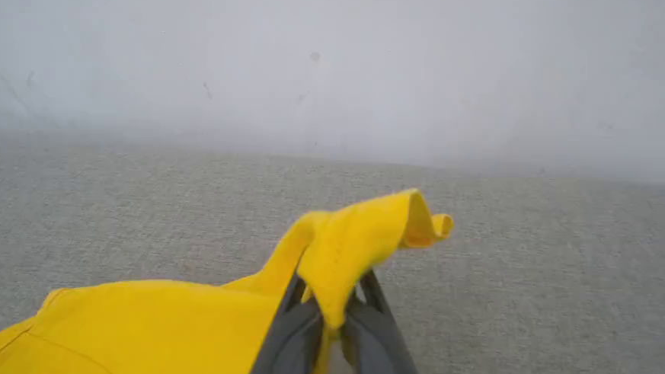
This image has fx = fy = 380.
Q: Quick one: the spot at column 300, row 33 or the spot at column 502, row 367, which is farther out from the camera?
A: The spot at column 300, row 33
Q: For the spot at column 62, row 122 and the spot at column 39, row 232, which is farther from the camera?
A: The spot at column 62, row 122
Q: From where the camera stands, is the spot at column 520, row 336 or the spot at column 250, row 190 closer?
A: The spot at column 520, row 336
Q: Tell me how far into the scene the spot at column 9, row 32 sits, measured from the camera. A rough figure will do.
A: 40 centimetres
